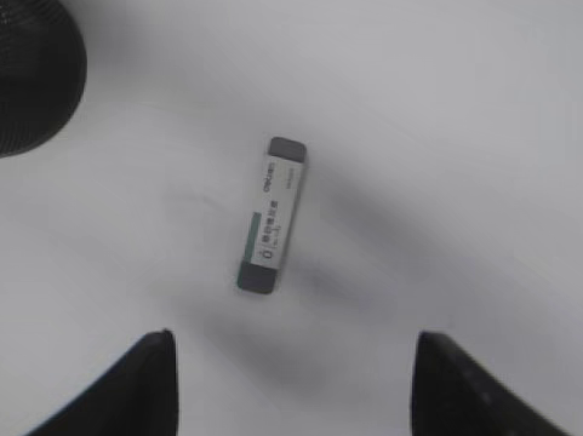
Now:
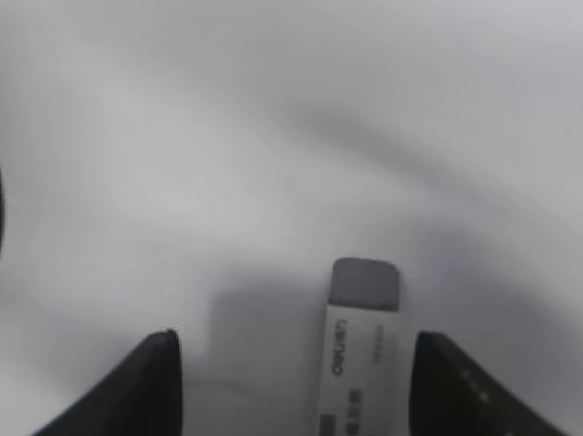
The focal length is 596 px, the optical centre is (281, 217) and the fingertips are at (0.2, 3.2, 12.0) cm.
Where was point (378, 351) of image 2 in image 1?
[289, 182]
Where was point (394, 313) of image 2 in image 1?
[300, 163]
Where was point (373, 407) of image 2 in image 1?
[283, 211]
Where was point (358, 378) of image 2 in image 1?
[276, 195]
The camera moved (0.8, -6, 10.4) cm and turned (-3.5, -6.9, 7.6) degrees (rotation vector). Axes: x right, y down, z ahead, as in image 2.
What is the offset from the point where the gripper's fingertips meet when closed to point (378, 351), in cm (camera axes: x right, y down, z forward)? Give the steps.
Same point in image 1: (289, 182)
Lens distortion: small
With the camera's turn undone = (289, 182) rotated by (3.5, 6.9, -7.6) degrees = (354, 139)
Disparity in y = 139 - 351 = -212 px
Pixels from centre = 139 - 217 = -78 px
Depth = (focal length · move down - pixels from centre · move ahead) / disparity = (596 · (-6) - (-78) · 10.4) / (-212) = (-3576 - (-811.2)) / (-212) = -2764.8 / (-212) = 13.0 cm
Right of the camera = (x - centre x) · depth / focal length = (378 - 281) · 13.0 / 596 = 2.1 cm
Down from the camera = (y - centre y) · depth / focal length = (351 - 217) · 13.0 / 596 = 2.9 cm
Offset = (right, down, depth) - fingertips = (2.1, 2.9, 13.0) - (0.2, 3.2, 12.0) = (1.9, -0.3, 1.0) cm
Between the fingers? maybe
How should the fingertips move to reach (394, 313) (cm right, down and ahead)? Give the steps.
Same point in image 1: (300, 163)
Lens distortion: small
With the camera's turn undone = (300, 163) rotated by (3.5, 6.9, -7.6) degrees = (363, 118)
Disparity in y = 118 - 313 = -195 px
Pixels from centre = 118 - 217 = -99 px
Depth = (focal length · move down - pixels from centre · move ahead) / disparity = (596 · (-6) - (-99) · 10.4) / (-195) = (-3576 - (-1029.6)) / (-195) = -2546.4 / (-195) = 13.1 cm
Right of the camera = (x - centre x) · depth / focal length = (394 - 281) · 13.1 / 596 = 2.5 cm
Down from the camera = (y - centre y) · depth / focal length = (313 - 217) · 13.1 / 596 = 2.1 cm
Offset = (right, down, depth) - fingertips = (2.5, 2.1, 13.1) - (0.2, 3.2, 12.0) = (2.3, -1.1, 1.1) cm
Between the fingers? maybe
